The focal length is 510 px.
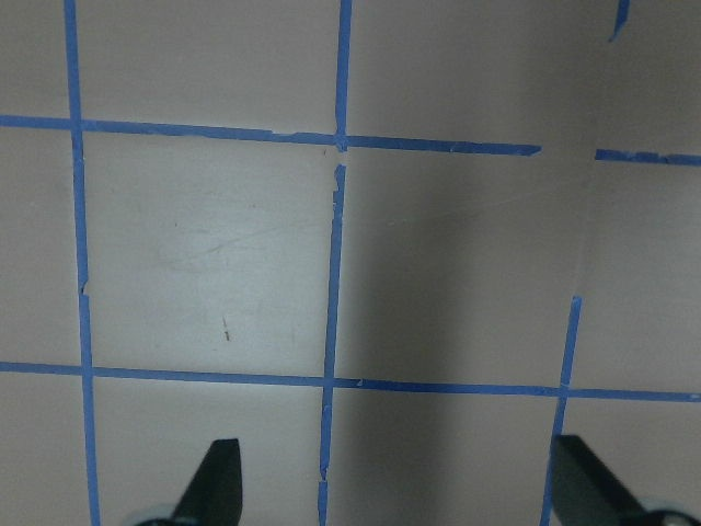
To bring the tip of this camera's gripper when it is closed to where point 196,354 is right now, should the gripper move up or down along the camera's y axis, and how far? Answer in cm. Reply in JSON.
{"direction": "down", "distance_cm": 3.2}

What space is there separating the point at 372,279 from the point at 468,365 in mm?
132

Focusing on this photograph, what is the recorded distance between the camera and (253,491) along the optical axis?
539 mm

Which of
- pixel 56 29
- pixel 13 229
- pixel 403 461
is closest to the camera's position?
pixel 56 29

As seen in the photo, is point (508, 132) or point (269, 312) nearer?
point (508, 132)

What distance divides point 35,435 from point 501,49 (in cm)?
59.1

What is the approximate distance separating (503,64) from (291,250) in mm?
256

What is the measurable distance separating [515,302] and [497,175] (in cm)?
12.6

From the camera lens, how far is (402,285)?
1.622ft

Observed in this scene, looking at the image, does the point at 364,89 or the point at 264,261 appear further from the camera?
the point at 264,261

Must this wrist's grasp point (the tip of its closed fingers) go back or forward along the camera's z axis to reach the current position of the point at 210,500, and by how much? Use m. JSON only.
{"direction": "back", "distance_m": 0.042}

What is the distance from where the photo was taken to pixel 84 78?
0.45m

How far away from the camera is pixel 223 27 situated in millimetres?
443

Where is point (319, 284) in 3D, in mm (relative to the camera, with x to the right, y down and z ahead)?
(-33, 19, 493)

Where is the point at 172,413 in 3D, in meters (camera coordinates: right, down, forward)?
(-0.185, 0.152, 0.519)

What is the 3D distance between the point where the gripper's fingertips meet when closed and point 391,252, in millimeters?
335

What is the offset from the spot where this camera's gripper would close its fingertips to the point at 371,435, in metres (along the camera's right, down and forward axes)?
(0.007, 0.120, 0.367)

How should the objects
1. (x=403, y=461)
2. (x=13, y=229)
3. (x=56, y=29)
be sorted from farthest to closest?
(x=403, y=461) → (x=13, y=229) → (x=56, y=29)

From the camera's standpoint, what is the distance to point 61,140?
461mm

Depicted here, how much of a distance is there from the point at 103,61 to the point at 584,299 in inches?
19.64

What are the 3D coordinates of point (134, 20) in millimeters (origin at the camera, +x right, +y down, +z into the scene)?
(-190, -213, 440)

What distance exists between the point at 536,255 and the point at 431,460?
0.24 meters

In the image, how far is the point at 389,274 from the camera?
49.2cm

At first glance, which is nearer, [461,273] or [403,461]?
[461,273]

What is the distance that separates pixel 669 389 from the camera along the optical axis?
1.714 ft

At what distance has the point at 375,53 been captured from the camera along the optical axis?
0.45 m

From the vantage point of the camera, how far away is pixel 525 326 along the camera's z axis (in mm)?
505
